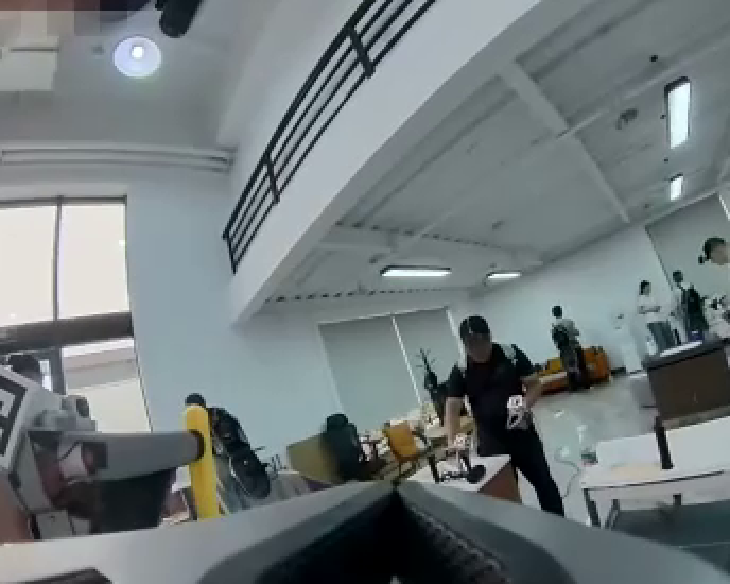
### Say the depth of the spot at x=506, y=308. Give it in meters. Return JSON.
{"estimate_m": 5.17}

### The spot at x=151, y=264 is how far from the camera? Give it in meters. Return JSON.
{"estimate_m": 3.81}

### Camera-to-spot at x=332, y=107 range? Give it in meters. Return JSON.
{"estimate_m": 2.39}

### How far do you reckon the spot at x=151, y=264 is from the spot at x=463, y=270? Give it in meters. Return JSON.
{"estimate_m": 4.42}

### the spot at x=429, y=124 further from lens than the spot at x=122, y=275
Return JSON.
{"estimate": false}

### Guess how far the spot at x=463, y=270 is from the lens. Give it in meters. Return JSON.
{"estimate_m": 4.88}

